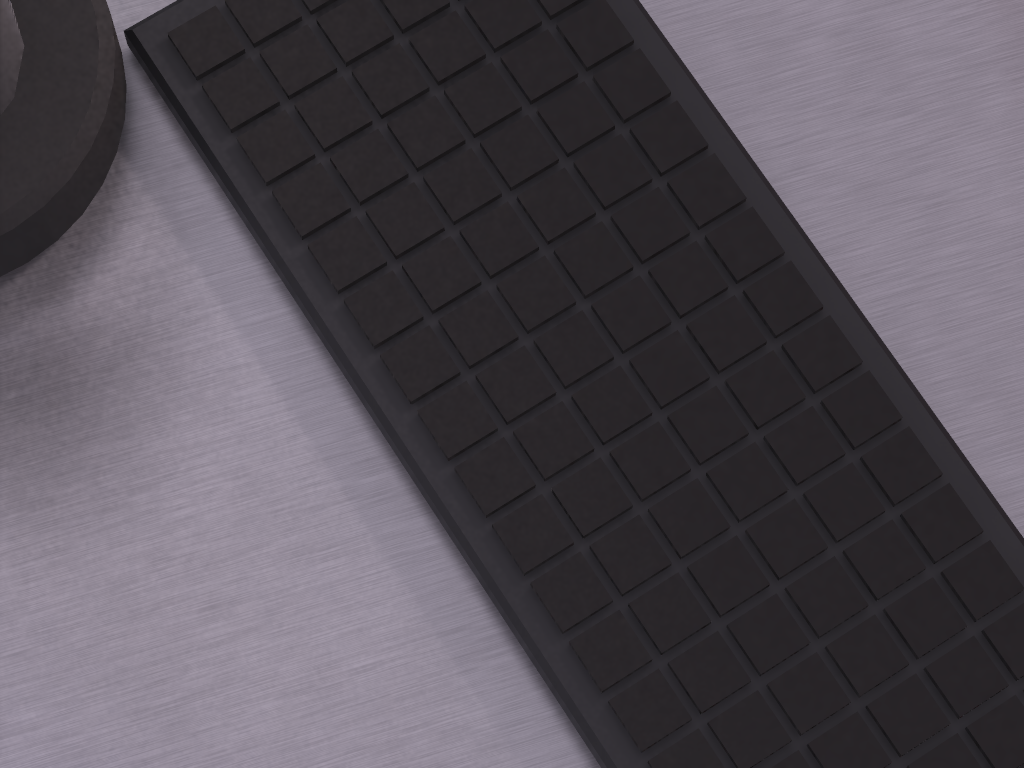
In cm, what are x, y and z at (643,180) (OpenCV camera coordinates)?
(3.7, -5.7, 78.3)

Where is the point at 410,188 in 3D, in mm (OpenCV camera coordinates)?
(-28, -55, 781)

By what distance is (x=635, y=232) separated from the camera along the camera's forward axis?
778 millimetres

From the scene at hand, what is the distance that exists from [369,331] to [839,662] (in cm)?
15.6

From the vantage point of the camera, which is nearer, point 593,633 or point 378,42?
point 593,633

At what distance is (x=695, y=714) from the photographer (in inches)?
29.18

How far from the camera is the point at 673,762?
0.734 meters

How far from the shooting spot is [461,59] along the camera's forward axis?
792mm

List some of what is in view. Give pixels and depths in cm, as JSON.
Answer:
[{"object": "keyboard", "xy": [616, 376], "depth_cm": 76.5}]

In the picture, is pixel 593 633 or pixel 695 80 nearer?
pixel 593 633

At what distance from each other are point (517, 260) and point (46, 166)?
13.2 centimetres

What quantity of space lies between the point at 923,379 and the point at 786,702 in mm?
106

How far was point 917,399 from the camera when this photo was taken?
768 millimetres

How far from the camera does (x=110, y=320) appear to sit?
0.786 m

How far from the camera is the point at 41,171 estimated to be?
2.497 ft

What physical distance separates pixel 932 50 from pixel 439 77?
0.477ft

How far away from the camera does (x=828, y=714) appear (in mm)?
739
